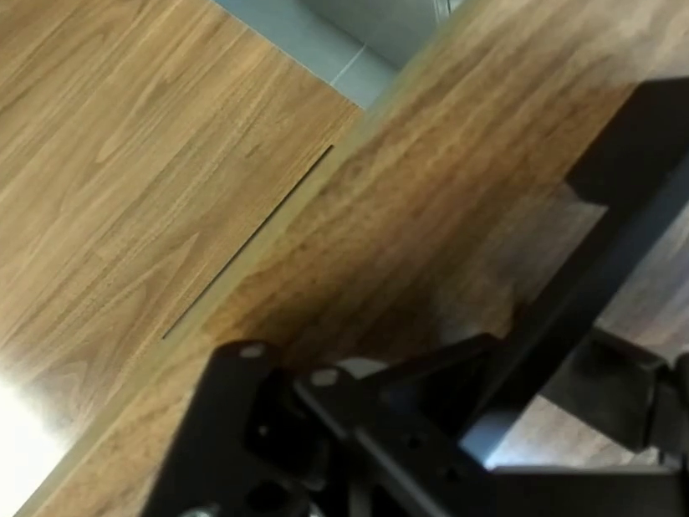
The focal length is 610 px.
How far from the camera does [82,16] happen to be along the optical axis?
68.1 centimetres

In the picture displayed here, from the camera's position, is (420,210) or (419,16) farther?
(419,16)

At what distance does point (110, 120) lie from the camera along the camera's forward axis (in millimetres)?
631

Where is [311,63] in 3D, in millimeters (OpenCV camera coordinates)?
(-50, -306, 973)

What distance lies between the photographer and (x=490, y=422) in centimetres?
9.6

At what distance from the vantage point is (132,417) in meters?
0.14

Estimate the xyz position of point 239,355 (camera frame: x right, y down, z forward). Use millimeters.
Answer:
(-21, 20, 128)

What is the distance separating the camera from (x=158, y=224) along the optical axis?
0.58m

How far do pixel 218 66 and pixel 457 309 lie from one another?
53.3 centimetres

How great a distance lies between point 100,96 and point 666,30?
0.60 m

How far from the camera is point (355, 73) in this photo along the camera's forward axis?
953mm

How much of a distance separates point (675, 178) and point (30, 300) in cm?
59.6

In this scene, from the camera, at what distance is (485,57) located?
0.444ft

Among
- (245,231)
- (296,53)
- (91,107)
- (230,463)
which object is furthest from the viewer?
(296,53)

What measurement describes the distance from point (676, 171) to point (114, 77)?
628 millimetres

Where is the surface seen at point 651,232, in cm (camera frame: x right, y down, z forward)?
(6.3, -0.5, 12.2)

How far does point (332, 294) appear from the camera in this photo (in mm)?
142

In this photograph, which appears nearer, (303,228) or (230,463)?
(230,463)

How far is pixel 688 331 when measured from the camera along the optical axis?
6.67 inches

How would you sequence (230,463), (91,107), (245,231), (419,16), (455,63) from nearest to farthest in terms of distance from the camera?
(230,463), (455,63), (245,231), (91,107), (419,16)

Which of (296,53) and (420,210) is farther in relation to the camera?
(296,53)

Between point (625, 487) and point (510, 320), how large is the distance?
0.221 feet

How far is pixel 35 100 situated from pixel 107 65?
83 millimetres
